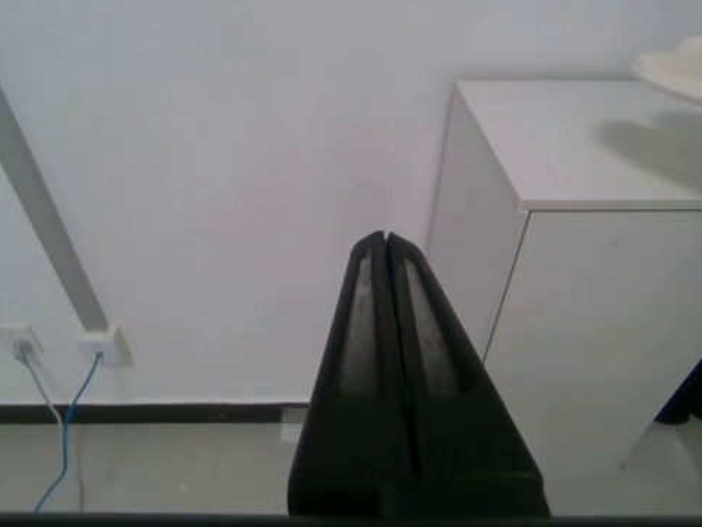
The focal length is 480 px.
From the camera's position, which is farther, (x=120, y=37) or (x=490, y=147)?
(x=120, y=37)

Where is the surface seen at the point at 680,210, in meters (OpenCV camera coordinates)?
(0.271, -0.044, 0.396)

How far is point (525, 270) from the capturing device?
423 millimetres

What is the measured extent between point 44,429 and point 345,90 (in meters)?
1.066

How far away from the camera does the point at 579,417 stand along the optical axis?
0.609 m

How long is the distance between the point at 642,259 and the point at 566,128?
6.14 inches

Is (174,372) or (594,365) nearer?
(594,365)

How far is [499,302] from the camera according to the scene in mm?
457

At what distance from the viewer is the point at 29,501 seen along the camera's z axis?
0.997 meters

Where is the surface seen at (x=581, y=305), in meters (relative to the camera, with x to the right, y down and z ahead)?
(0.219, 0.040, 0.459)

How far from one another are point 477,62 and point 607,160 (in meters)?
0.246

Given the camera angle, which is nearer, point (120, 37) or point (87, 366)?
point (120, 37)

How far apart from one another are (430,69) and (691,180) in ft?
1.081

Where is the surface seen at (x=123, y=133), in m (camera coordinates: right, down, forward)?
(-0.313, -0.178, 0.659)

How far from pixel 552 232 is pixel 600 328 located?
15.0cm

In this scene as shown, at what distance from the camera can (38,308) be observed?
0.878 m

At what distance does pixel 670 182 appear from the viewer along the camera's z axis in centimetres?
40.9

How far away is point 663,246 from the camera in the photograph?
417 millimetres

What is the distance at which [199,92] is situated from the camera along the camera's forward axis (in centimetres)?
62.6

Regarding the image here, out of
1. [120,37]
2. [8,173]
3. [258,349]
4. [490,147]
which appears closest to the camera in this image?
[490,147]

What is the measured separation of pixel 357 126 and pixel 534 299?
1.142 ft

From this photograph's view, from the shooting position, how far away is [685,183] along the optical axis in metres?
0.407

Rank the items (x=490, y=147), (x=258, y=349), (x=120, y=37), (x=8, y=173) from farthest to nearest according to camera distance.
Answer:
(x=258, y=349) > (x=8, y=173) > (x=120, y=37) > (x=490, y=147)
